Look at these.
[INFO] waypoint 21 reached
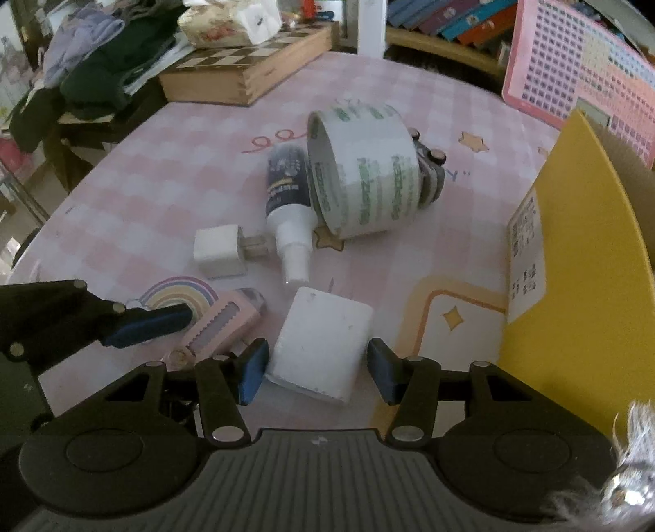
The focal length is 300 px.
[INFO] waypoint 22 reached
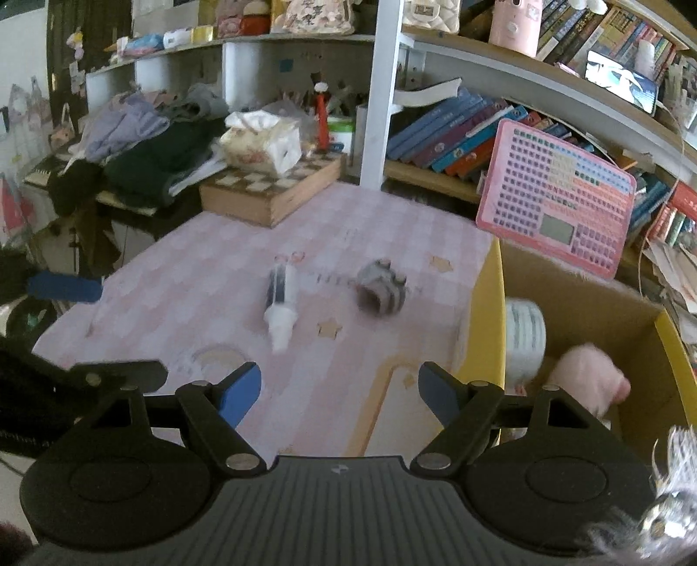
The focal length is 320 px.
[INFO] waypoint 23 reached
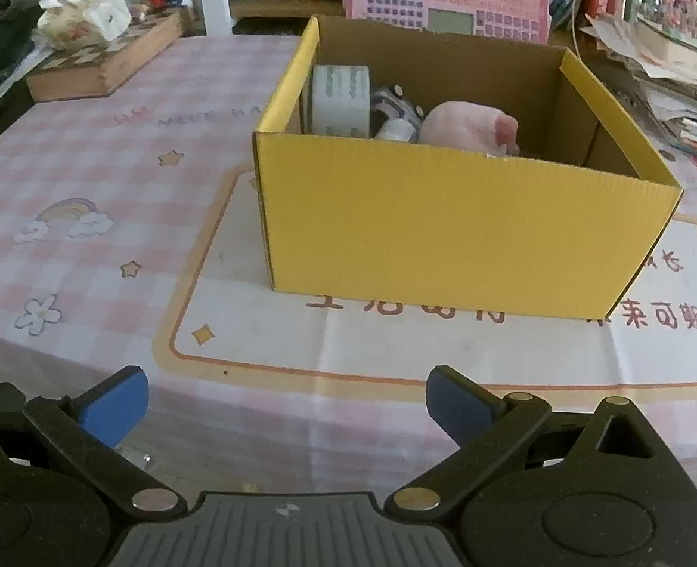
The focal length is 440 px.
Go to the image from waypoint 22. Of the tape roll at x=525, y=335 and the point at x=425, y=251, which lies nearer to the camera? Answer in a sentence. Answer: That would be the tape roll at x=525, y=335.
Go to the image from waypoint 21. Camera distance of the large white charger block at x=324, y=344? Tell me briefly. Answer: Close to 13.3 cm.
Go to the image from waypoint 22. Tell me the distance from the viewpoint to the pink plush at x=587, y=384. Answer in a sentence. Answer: It's 20.9 cm away.
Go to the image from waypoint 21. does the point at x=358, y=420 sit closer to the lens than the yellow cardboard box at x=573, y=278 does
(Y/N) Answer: N
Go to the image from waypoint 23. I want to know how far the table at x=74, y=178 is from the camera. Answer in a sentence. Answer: The table at x=74, y=178 sits about 36.6 cm away.
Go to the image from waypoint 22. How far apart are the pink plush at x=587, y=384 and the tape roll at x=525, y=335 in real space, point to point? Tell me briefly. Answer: Close to 7.7 cm.
